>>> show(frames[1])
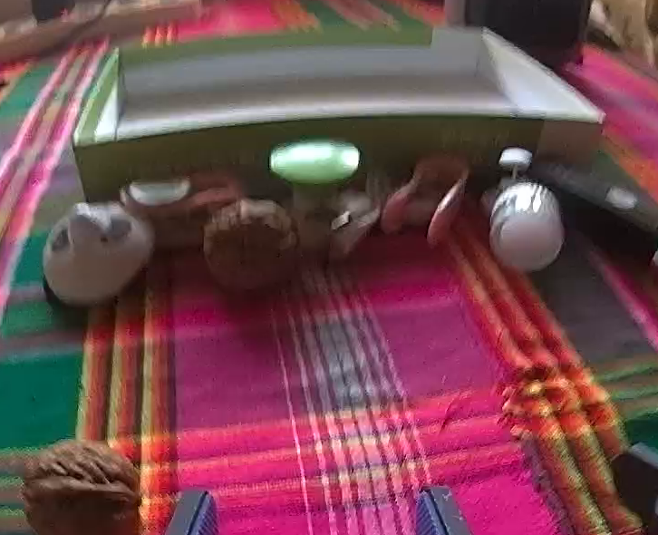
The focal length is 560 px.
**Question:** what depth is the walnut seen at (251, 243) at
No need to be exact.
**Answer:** Approx. 18 cm.

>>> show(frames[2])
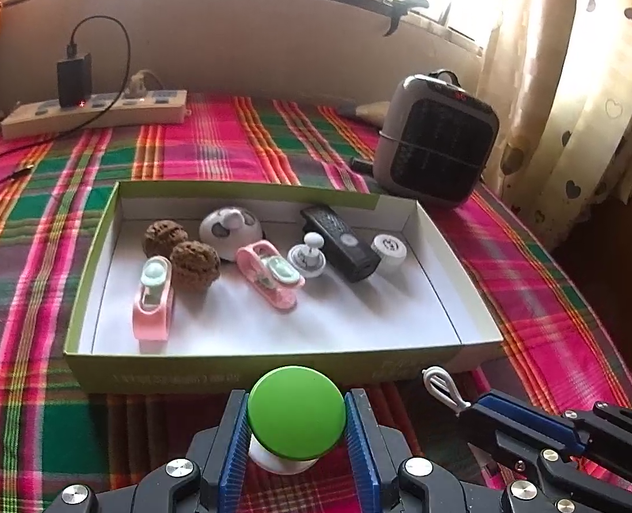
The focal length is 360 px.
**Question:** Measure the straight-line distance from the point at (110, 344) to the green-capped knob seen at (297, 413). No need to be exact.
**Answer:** Approx. 12 cm.

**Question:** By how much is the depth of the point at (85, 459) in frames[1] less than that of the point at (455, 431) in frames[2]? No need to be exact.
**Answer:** 7 cm.

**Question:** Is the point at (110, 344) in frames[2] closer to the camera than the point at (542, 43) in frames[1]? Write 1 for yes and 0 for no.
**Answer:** 1

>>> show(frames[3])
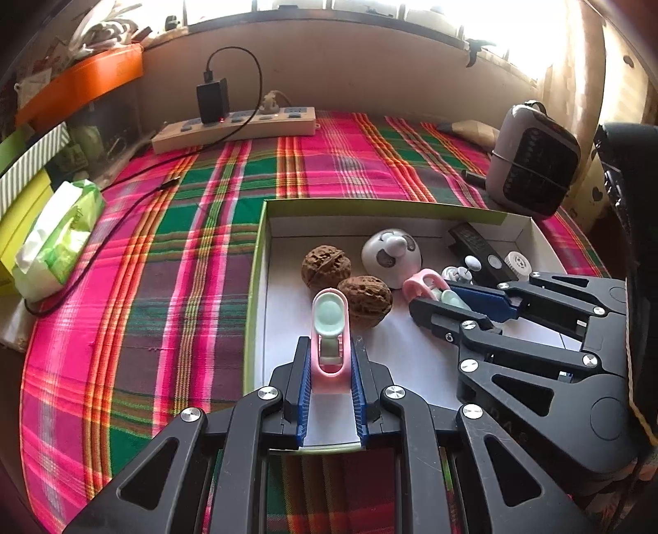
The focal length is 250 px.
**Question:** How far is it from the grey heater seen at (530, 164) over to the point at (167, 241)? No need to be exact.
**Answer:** Approx. 37 cm.

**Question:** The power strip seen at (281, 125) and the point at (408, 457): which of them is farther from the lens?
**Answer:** The power strip seen at (281, 125).

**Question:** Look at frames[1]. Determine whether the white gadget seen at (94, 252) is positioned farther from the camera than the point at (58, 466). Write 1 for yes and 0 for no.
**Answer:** 1

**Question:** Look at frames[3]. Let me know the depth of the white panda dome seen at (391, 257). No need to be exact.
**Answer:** Approx. 16 cm.

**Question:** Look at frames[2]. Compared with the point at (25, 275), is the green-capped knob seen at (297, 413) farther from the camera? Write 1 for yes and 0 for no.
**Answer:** 0

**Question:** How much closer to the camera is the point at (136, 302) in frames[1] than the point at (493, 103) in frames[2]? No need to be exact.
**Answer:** 35 cm.

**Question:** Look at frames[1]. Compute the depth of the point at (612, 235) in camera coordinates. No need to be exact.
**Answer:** Approx. 21 cm.

